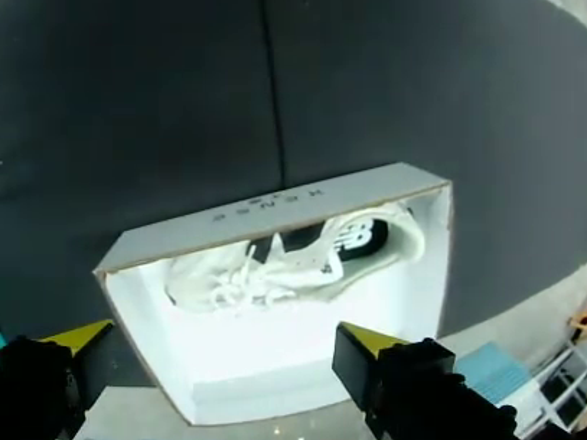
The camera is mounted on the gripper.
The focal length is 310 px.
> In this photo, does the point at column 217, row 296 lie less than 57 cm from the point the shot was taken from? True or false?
True.
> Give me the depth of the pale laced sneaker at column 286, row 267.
Around 28.8 cm.
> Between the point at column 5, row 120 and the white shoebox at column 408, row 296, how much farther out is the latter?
Around 18.3 cm.
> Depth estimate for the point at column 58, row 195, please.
Around 30.4 cm.
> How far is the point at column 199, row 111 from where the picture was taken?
Around 31.3 cm.
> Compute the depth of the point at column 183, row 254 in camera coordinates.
Around 26.9 cm.
